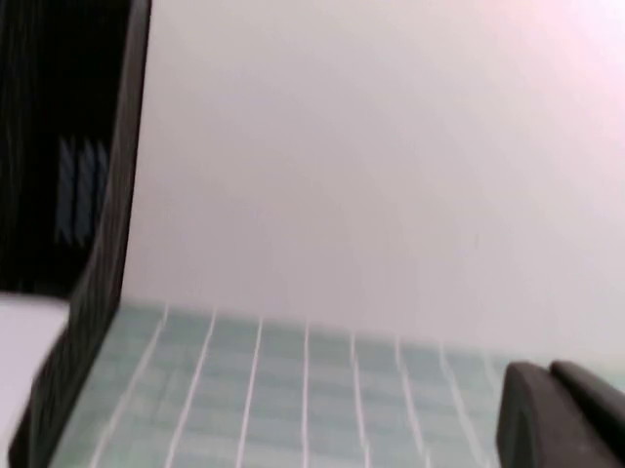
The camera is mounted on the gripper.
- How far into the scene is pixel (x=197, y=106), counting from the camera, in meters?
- Pixel (x=197, y=106) has a depth from the camera of 0.521 m.
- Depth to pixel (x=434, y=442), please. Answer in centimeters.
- In this image, the depth of pixel (x=434, y=442) is roughly 44.5 cm.
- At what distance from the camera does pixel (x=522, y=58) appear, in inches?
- Relative to the camera, pixel (x=522, y=58) sits at a depth of 20.5 in.
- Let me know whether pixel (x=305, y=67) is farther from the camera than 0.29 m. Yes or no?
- Yes.
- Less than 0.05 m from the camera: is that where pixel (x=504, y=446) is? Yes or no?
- No.
